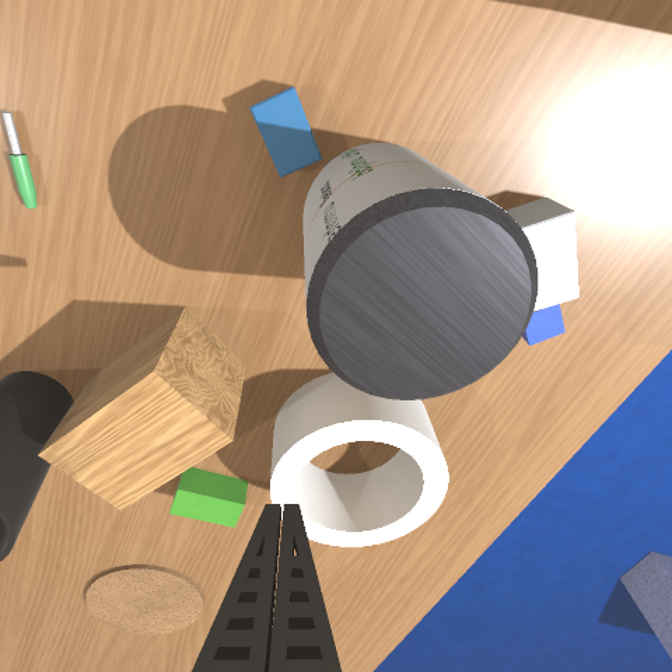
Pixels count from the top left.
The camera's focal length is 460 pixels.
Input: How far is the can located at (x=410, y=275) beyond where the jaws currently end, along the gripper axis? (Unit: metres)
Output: About 0.043 metres.
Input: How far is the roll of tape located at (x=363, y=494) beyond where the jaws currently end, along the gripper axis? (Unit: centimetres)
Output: About 13.6 centimetres.
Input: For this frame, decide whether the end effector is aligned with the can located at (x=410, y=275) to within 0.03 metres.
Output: No.
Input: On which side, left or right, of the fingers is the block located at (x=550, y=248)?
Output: Right.
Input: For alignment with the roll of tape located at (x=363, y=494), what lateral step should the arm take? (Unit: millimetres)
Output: Right by 39 millimetres.
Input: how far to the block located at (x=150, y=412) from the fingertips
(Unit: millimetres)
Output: About 114 millimetres.
